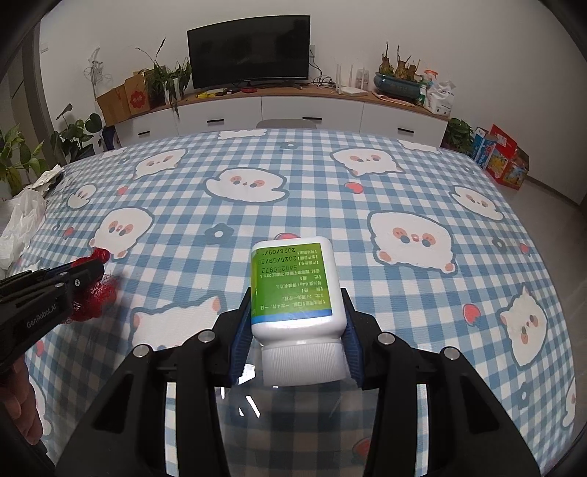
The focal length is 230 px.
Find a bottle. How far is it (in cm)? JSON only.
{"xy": [298, 315], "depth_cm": 8.5}
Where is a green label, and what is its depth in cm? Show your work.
Location: (288, 277)
Endpoints: (251, 286), (326, 278)
Size in pixels = √((326 - 251)² + (286 - 278)²) = 75 px
True size ≈ 3.2 cm
Distance from the camera = focal length × true size / size in pixels = 230 × 3.2 / 75 = 9.8 cm
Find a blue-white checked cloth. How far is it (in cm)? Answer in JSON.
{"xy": [190, 257], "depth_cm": 19.3}
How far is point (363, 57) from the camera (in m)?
1.00
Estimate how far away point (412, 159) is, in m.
0.33
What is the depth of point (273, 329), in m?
0.08
